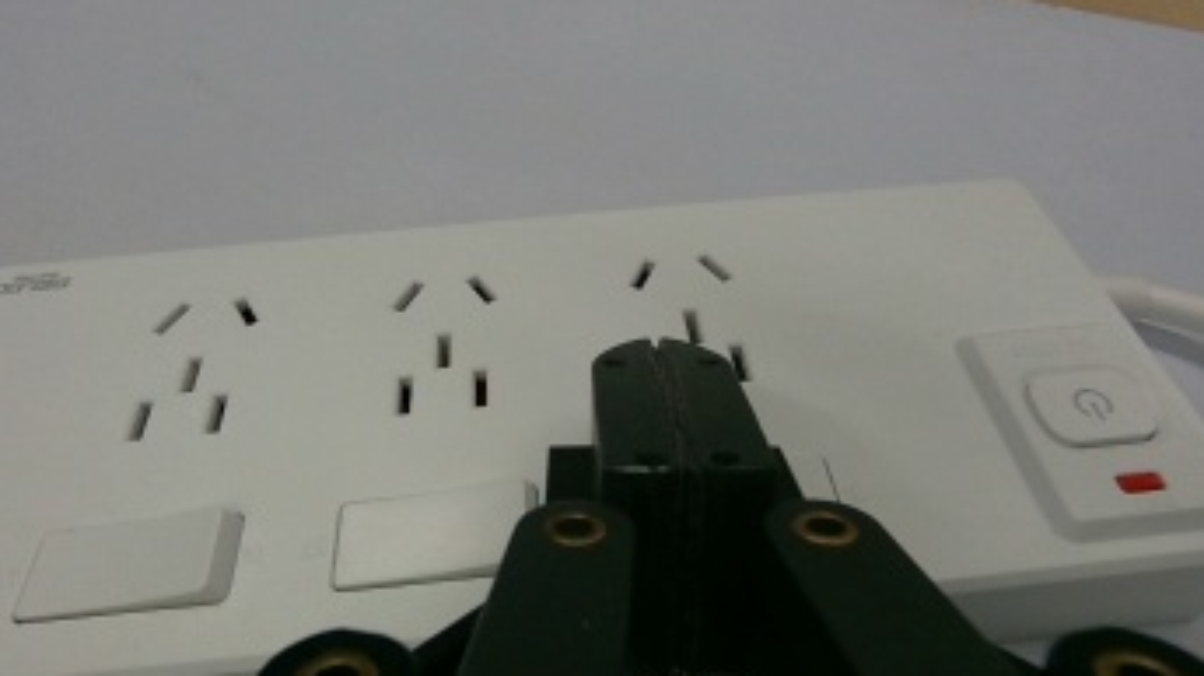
### To centre the white power strip located at (211, 460) in a zoomed-in view, which direction should the view window pan, left or right?
left

### If the white power strip located at (211, 460) and the main power button located at (1093, 404) are sorted by x with reverse=True, which ends up last, the main power button located at (1093, 404) or the white power strip located at (211, 460)?
the white power strip

